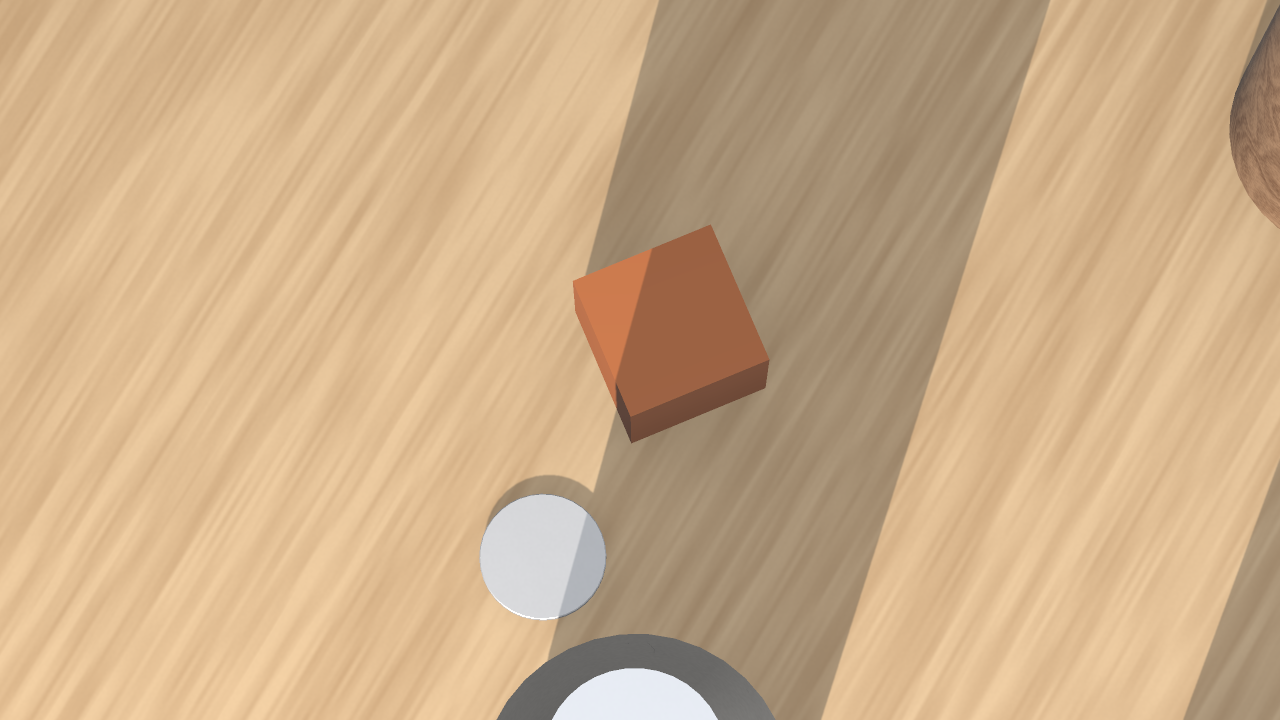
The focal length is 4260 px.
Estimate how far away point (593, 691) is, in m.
0.69
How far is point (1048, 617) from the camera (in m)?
0.86
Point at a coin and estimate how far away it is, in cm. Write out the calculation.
Location: (542, 557)
Opposite edges: (479, 557), (605, 557)
Size in the image = 605 - 479 = 126 px
Physical size: about 2.5 cm
Depth = focal length * physical size / size in the image = 4260 * 2.5 / 126 = 84.5 cm
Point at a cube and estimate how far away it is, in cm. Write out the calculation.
Location: (671, 333)
Opposite edges: (598, 363), (744, 303)
Size in the image = sqrt((744 - 598)^2 + (363 - 303)^2) = 158 px
Physical size: about 3.1 cm
Depth = focal length * physical size / size in the image = 4260 * 3.1 / 158 = 83.6 cm
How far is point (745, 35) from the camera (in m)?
0.88
